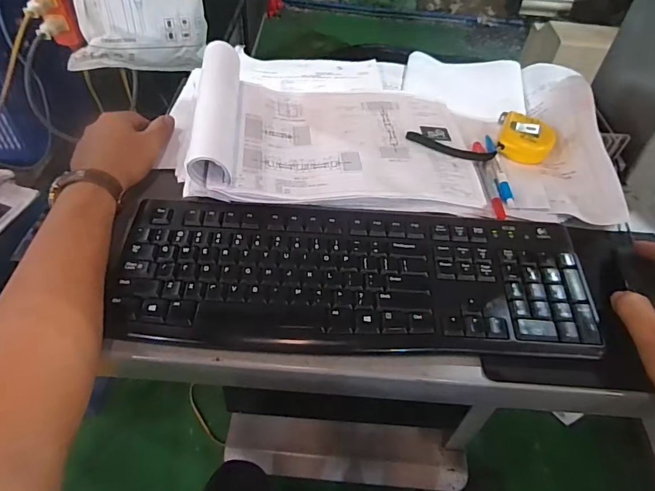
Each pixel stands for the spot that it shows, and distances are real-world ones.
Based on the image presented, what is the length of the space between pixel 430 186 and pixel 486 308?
0.475 ft

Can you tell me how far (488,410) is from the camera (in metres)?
1.08

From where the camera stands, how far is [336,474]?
1196 mm

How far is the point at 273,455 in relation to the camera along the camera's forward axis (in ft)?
3.91

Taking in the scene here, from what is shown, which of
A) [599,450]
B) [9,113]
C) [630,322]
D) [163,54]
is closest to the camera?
[630,322]

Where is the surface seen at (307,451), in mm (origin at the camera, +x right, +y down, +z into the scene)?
(-55, 569, 1203)

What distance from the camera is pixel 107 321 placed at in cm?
37.2

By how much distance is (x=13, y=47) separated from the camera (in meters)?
0.72

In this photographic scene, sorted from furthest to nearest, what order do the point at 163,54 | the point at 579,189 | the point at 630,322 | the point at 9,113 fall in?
the point at 9,113, the point at 163,54, the point at 579,189, the point at 630,322

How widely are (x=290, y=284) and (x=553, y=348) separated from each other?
0.23 metres

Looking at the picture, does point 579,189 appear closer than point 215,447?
Yes

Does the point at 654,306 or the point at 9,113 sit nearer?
the point at 654,306

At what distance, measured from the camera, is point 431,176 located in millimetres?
477

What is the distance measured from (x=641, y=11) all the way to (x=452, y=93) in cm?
24.2

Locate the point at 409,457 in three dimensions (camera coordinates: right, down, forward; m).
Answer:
(0.226, 0.584, 1.206)

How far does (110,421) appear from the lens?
1200mm

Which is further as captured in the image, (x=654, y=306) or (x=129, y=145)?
(x=129, y=145)

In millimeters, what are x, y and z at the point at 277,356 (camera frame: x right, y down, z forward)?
(-43, 96, 376)

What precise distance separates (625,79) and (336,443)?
106.4cm

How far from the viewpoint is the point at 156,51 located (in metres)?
0.70

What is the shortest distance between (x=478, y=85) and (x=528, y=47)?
45.31 inches

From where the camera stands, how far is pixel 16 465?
0.920 feet

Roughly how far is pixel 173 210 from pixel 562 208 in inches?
16.40
